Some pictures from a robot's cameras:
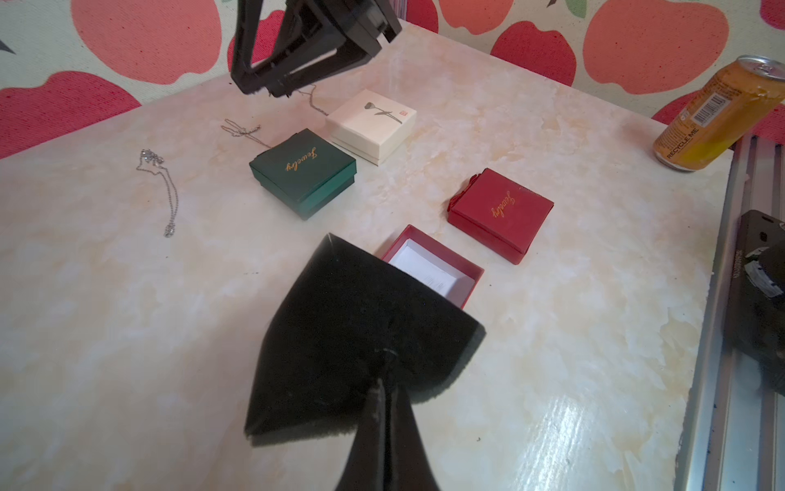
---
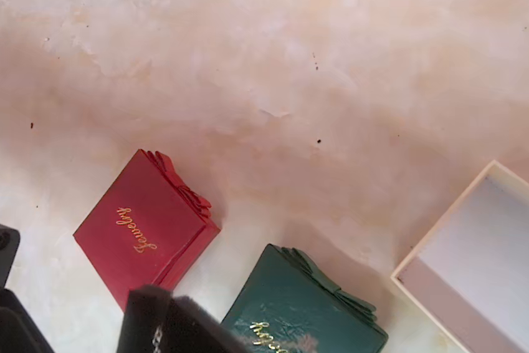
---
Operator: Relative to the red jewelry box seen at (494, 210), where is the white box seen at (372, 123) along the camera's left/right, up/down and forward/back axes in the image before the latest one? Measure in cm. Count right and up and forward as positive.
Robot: [-13.6, 10.9, 5.3]
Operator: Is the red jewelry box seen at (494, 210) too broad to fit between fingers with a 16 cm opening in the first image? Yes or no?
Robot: no
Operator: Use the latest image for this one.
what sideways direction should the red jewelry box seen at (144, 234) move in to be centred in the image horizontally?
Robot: right
